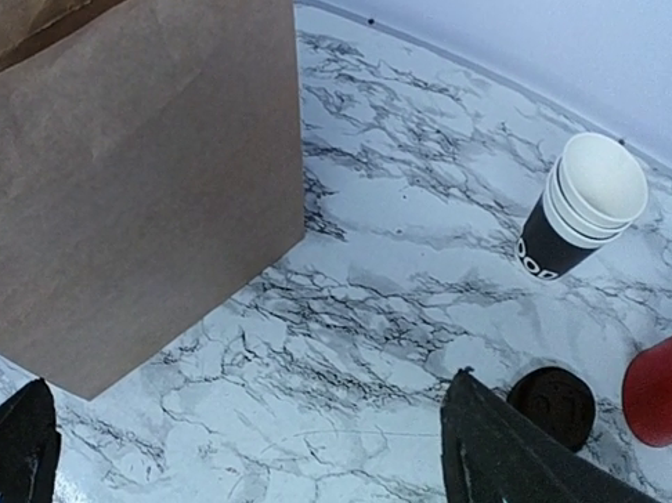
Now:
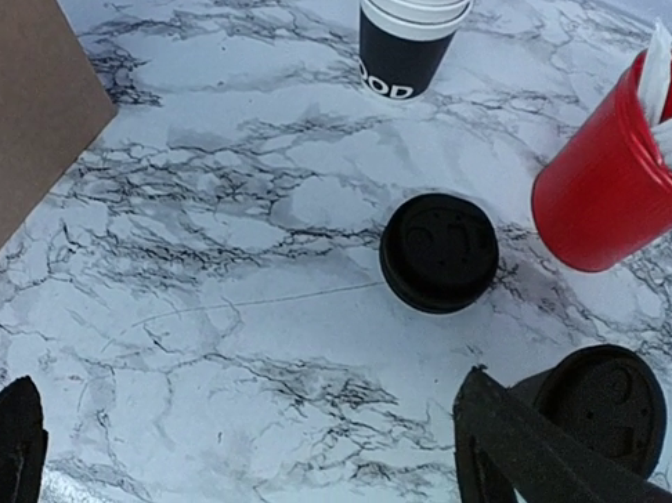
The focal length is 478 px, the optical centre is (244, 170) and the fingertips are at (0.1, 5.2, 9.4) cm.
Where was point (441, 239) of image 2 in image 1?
[556, 408]
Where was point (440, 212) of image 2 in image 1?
[559, 385]
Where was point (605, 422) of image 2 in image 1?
out of view
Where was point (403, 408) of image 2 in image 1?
out of view
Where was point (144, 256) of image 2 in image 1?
[314, 377]
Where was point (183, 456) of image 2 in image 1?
out of view
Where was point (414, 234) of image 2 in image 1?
[538, 401]
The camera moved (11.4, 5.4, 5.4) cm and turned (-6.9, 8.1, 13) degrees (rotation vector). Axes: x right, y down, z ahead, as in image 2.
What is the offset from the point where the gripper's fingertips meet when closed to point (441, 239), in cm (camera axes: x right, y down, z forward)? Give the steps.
In image 1: (556, 408)
Lens distortion: too large to triangulate
Depth ≈ 31.0 cm
Right of the camera ≈ 13.7 cm
Down from the camera ≈ 4.8 cm
From the fingertips = (right, down, depth) − fingertips = (13.7, 4.8, 31.0) − (0.1, 5.2, 9.4) = (13.6, -0.4, 21.6) cm
Is that point where the fingertips would close? no
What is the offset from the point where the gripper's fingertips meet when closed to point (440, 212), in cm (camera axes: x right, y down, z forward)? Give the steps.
In image 1: (559, 385)
Lens distortion: too large to triangulate
Depth ≈ 32.2 cm
Right of the camera ≈ 14.1 cm
Down from the camera ≈ 3.0 cm
From the fingertips = (right, down, depth) − fingertips = (14.1, 3.0, 32.2) − (0.1, 5.2, 9.4) = (14.0, -2.2, 22.8) cm
Is that point where the fingertips would close? no
